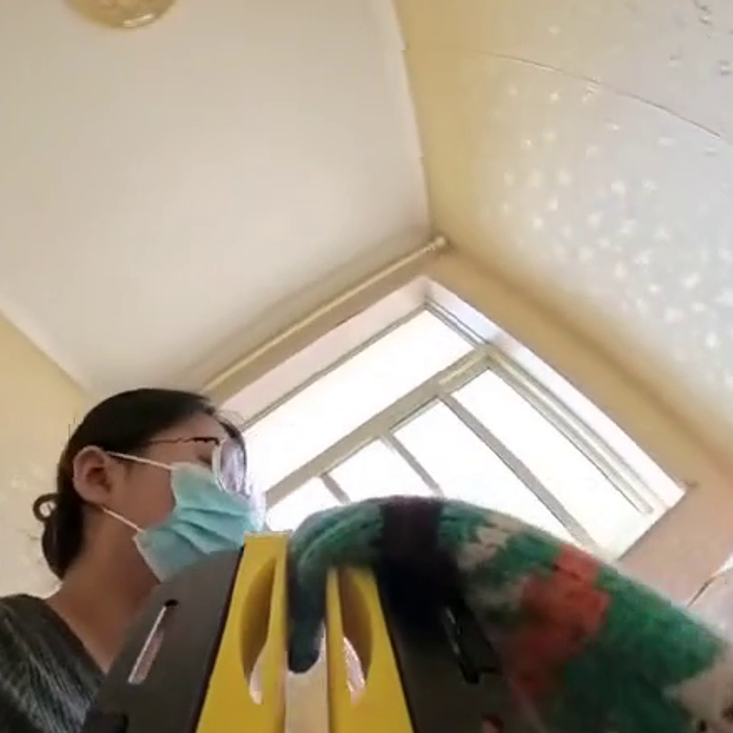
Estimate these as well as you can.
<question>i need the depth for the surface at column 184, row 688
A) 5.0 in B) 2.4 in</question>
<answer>B</answer>
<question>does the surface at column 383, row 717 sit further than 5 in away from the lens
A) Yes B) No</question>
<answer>B</answer>
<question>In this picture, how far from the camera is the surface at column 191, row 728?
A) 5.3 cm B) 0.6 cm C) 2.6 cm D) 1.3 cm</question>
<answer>A</answer>
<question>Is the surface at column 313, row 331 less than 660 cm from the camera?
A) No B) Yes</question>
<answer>B</answer>
